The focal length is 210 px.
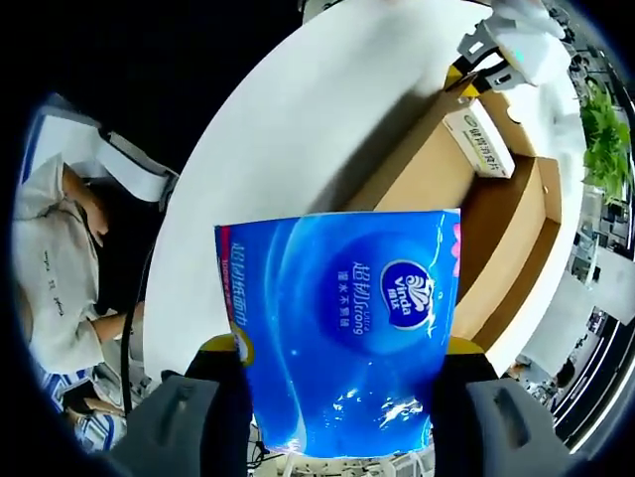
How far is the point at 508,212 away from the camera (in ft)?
0.651

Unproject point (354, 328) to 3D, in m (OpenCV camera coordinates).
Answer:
(0.007, 0.026, 0.061)

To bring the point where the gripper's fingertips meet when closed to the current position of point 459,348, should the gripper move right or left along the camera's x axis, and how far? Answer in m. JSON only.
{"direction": "right", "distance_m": 0.049}

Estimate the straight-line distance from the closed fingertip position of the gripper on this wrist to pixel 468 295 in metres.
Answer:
0.173

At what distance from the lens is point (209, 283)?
235 mm

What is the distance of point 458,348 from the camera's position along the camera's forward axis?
0.077 m

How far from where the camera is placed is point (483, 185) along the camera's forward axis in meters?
0.253

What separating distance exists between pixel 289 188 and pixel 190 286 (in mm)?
186

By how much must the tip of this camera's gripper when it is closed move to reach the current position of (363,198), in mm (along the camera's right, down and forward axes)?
(19, -98, 66)

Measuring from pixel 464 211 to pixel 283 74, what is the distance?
0.311 meters

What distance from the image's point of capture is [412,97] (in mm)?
219

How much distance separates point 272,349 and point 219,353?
37 millimetres

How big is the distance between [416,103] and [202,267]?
0.356m

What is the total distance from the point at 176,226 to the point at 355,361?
0.842 feet

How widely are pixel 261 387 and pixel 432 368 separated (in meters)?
0.065

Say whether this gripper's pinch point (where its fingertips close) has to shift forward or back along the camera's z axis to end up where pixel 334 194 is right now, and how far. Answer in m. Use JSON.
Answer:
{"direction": "forward", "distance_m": 0.109}

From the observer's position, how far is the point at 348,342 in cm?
6.1

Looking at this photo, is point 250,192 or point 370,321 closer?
point 370,321

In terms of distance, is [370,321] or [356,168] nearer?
[370,321]

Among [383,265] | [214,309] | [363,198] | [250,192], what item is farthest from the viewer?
[214,309]

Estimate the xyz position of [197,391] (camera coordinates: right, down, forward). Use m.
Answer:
(-0.047, 0.052, 0.048)

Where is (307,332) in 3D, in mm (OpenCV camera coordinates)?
(-8, 28, 62)

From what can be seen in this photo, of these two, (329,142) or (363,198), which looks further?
(329,142)

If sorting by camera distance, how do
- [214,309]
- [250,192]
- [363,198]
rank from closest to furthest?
[363,198] < [250,192] < [214,309]

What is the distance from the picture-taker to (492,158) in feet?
0.672

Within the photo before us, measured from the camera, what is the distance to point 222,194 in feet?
0.694

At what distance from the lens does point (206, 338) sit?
0.253 metres
